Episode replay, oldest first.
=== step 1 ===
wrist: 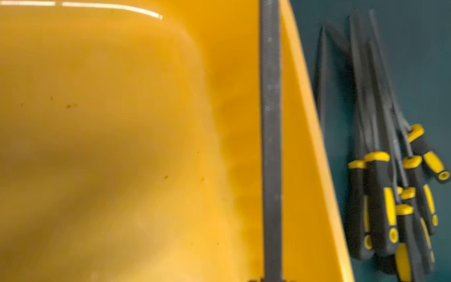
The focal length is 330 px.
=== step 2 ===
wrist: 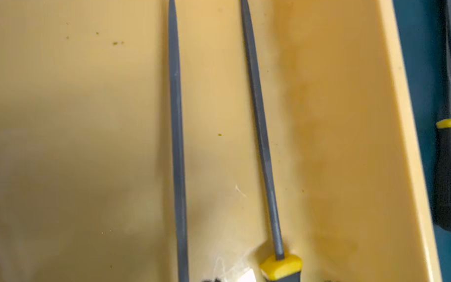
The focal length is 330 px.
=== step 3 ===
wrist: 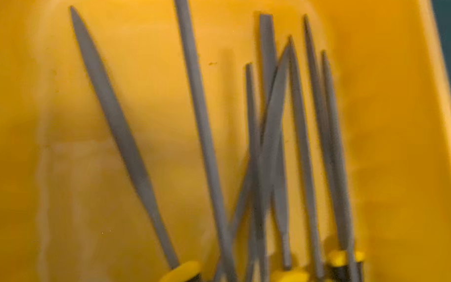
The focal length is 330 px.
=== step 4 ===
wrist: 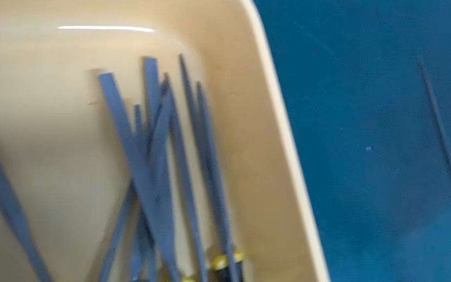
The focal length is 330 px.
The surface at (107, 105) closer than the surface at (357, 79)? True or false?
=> true
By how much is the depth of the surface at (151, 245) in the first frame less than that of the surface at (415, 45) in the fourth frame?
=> 0.154 metres
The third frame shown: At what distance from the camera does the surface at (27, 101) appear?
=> 0.143 metres
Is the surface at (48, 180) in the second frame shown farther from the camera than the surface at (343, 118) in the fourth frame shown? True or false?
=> false
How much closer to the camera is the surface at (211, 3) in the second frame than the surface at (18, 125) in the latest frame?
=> 0.036 metres
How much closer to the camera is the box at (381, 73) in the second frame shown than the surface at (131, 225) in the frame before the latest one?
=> 0.054 metres
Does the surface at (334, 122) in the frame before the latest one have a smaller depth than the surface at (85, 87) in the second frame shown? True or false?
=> false
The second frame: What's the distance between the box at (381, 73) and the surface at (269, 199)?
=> 0.070 metres
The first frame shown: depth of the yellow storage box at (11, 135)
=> 0.138 metres
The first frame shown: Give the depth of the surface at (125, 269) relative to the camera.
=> 0.151 metres
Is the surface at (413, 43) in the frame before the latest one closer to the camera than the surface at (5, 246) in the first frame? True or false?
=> true
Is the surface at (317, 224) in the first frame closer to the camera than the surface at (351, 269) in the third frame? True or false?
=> true
